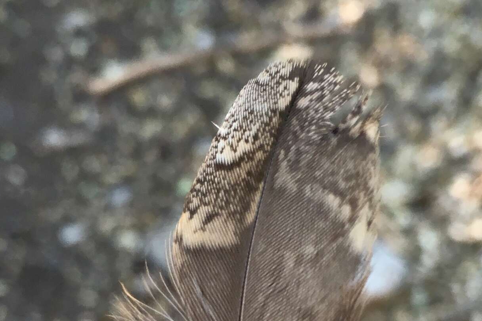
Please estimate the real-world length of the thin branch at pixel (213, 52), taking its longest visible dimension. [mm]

120

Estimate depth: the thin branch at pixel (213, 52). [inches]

17.9

